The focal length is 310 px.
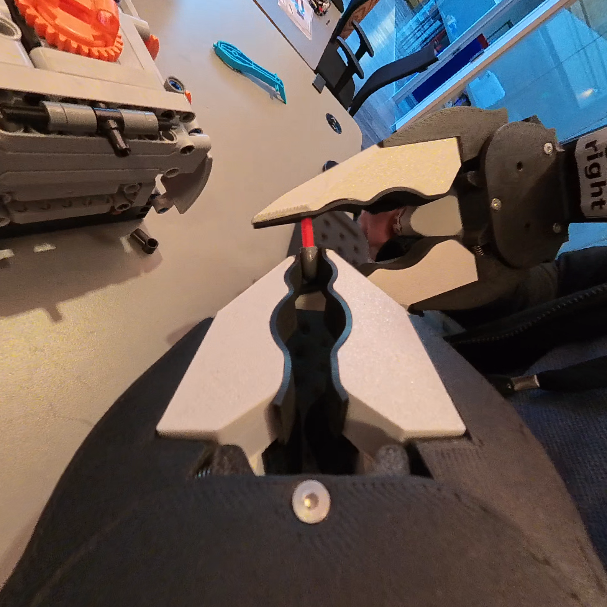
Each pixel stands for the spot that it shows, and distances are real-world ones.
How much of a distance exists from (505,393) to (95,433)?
27.0cm

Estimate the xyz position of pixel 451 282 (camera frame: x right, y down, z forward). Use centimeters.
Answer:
(7.4, -1.1, 15.0)

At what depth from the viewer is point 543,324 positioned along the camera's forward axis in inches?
11.12

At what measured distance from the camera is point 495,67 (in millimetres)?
3332

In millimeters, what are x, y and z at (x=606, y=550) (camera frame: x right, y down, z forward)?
(155, 125, 160)

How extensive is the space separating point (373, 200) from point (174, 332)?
0.143 meters

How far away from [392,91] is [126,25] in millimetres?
5406

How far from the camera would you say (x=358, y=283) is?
0.108 m

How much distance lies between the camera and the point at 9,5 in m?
0.097

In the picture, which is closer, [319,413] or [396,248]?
[396,248]

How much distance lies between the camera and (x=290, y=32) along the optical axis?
125.7 cm

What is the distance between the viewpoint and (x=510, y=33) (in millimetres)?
2953

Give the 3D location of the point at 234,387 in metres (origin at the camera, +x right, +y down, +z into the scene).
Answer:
(-0.016, 0.019, 0.074)

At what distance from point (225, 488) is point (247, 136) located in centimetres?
32.9

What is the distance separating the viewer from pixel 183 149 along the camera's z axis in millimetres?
128

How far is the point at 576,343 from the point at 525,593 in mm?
305

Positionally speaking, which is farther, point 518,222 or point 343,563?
point 518,222

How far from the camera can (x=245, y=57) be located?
1.087 ft

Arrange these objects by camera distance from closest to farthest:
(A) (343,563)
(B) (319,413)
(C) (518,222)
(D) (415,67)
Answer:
1. (A) (343,563)
2. (C) (518,222)
3. (B) (319,413)
4. (D) (415,67)

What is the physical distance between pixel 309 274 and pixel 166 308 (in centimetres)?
11.3

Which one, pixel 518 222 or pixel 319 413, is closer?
pixel 518 222

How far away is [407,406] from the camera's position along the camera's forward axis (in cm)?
6.9

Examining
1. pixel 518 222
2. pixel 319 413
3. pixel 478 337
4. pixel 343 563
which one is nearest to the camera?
pixel 343 563
